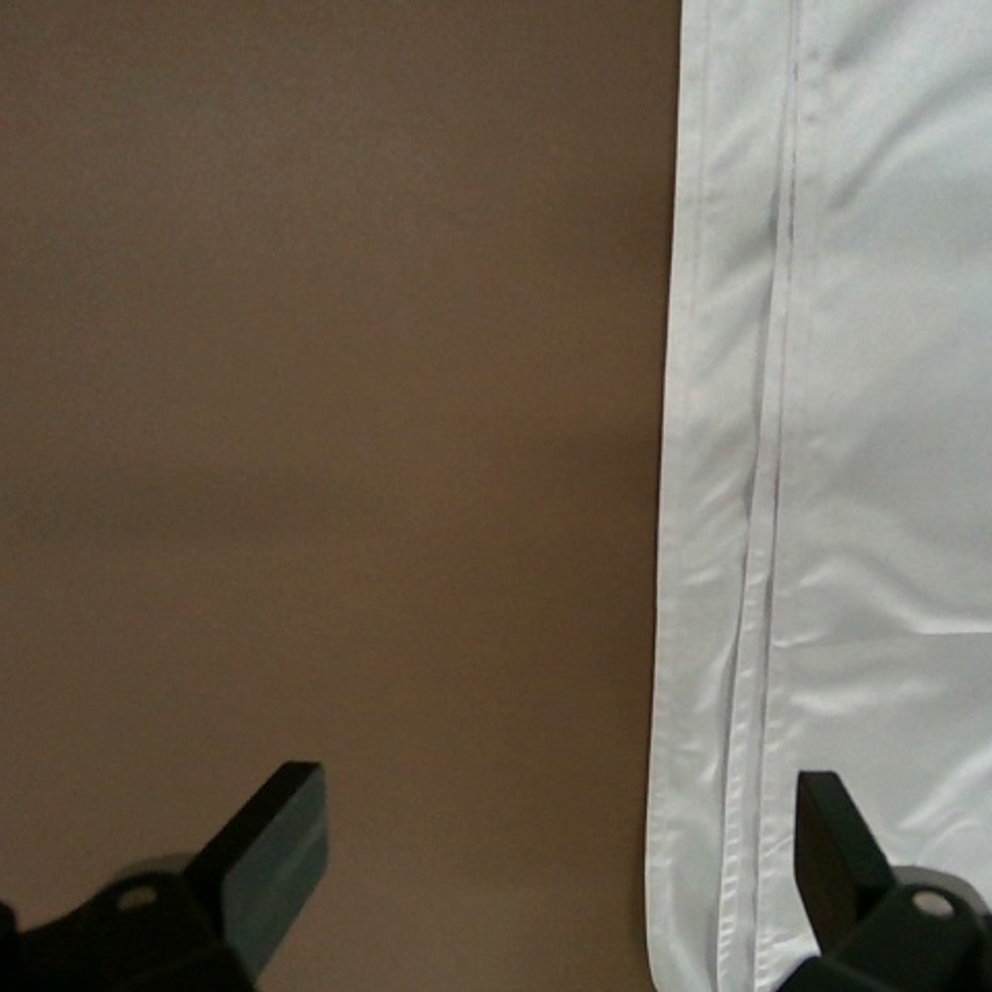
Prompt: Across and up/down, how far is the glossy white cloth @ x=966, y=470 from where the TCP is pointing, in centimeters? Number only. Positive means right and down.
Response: (17.3, -6.0)

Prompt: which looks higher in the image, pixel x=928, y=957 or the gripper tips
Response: the gripper tips

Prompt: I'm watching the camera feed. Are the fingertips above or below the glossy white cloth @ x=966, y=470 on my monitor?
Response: below

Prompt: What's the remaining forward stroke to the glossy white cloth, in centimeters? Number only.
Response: 21.0

